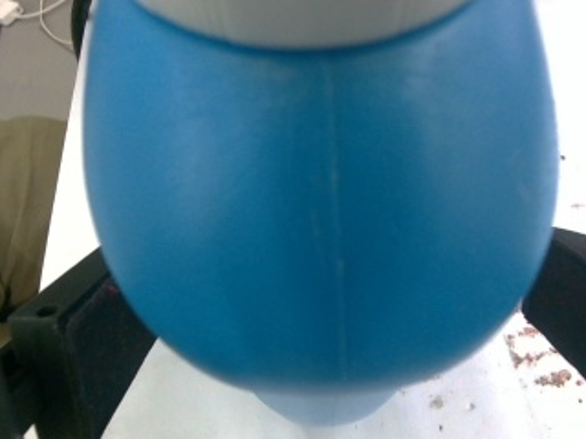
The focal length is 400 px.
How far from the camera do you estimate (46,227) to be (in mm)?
366

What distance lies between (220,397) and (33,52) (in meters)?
1.416

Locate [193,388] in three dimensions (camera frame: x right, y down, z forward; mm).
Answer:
(-45, 76, 180)

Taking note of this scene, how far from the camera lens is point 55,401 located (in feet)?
0.208

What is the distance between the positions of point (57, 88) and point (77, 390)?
4.325 feet

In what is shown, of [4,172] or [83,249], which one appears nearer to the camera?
[83,249]

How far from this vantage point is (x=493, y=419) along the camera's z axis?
16.6 cm

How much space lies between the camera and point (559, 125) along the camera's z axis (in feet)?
0.766

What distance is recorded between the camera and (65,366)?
0.062m

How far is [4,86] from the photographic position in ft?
3.830

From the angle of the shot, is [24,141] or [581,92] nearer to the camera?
[581,92]

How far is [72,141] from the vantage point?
0.828ft

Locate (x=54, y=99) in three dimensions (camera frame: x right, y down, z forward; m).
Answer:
(-0.665, -0.335, 1.129)

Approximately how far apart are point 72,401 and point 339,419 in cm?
12.1

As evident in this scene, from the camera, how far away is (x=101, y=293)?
2.73 inches

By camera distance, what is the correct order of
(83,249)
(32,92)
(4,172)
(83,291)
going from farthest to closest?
(32,92)
(4,172)
(83,249)
(83,291)

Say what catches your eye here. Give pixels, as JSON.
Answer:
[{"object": "bottle", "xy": [325, 209]}]

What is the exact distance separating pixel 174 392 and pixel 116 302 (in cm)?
12.5
